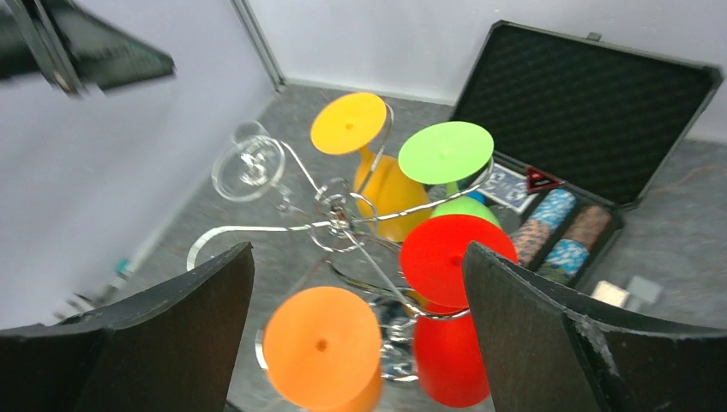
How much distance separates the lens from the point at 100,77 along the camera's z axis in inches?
12.65

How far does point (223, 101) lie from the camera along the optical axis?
3.116 ft

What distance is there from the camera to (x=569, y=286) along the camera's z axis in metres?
0.487

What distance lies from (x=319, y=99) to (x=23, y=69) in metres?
0.681

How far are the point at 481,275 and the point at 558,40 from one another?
2.002 feet

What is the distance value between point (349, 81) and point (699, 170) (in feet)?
2.400

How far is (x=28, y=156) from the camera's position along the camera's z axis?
0.636m

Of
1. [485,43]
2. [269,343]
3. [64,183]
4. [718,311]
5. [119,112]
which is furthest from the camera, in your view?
[119,112]

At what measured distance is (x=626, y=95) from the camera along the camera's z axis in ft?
1.766

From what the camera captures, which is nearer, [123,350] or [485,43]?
[123,350]

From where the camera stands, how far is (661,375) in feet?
0.172

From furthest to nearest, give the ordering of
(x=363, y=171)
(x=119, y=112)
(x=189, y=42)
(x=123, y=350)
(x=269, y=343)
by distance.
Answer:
1. (x=189, y=42)
2. (x=119, y=112)
3. (x=363, y=171)
4. (x=269, y=343)
5. (x=123, y=350)

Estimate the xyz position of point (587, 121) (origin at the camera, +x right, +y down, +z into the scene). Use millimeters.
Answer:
(351, -133, 571)

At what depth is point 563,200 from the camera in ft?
1.802

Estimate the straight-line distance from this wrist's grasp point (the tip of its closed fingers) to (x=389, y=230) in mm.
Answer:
284

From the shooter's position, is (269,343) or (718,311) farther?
(718,311)

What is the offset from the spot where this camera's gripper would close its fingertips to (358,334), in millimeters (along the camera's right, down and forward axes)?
(0, 65, 90)

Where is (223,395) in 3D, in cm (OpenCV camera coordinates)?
(-4.3, 5.9, 11.5)

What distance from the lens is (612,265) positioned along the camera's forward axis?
0.542m

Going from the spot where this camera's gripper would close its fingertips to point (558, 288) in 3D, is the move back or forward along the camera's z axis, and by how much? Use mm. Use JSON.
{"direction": "back", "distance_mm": 54}

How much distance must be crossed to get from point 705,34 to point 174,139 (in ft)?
3.270

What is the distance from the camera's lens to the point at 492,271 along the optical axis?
116 mm

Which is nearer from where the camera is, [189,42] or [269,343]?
[269,343]

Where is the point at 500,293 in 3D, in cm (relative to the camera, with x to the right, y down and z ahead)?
(4.1, 2.5, 10.9)

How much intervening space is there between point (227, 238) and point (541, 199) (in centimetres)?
58.6

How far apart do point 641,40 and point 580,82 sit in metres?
0.120

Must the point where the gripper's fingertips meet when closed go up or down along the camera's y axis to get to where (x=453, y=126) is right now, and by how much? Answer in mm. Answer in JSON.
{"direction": "up", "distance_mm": 85}
